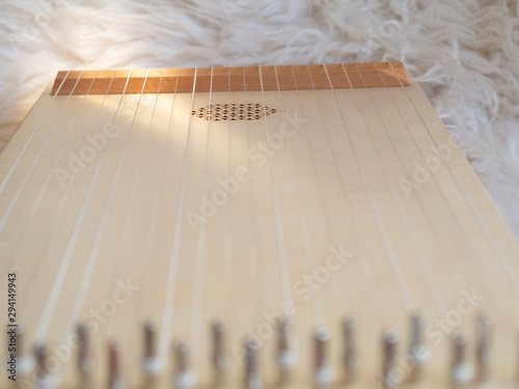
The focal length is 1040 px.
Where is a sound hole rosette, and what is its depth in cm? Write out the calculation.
Pixel: (234, 111)
Edges: (191, 112), (280, 110)
Size in the image = √((280 - 191)² + (112 - 110)²) = 89 px
True size ≈ 7.5 cm
Depth = focal length · true size / size in the image = 1040 · 7.5 / 89 = 87.6 cm
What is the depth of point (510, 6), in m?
1.041
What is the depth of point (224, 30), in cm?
103.8
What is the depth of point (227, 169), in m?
0.761
